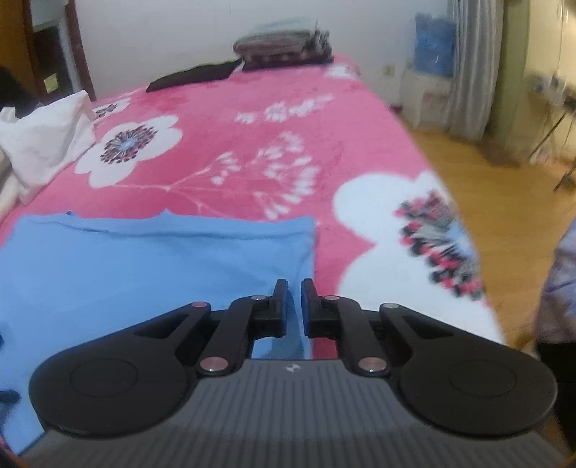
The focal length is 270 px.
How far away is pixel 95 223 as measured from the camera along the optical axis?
0.240 m

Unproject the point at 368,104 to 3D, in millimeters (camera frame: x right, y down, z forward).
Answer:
(127, -203, 408)

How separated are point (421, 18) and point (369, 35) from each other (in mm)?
355

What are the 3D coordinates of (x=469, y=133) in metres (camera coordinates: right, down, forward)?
(1.094, -0.572, 1.336)

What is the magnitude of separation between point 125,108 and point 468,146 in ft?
5.375

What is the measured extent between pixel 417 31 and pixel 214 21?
1.195 metres

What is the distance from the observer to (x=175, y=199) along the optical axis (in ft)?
0.905

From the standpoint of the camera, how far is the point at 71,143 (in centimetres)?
41.3

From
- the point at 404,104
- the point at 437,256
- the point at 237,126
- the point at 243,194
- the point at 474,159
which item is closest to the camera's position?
the point at 437,256

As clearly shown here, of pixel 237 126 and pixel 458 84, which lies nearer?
pixel 237 126

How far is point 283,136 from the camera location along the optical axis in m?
0.345

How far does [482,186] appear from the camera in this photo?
1.005 meters

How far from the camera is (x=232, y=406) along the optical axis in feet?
0.141

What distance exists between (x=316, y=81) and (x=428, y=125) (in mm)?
1286

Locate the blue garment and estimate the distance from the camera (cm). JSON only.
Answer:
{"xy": [144, 266], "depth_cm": 17.9}

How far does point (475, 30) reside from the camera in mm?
905

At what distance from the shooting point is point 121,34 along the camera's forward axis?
1.173 metres
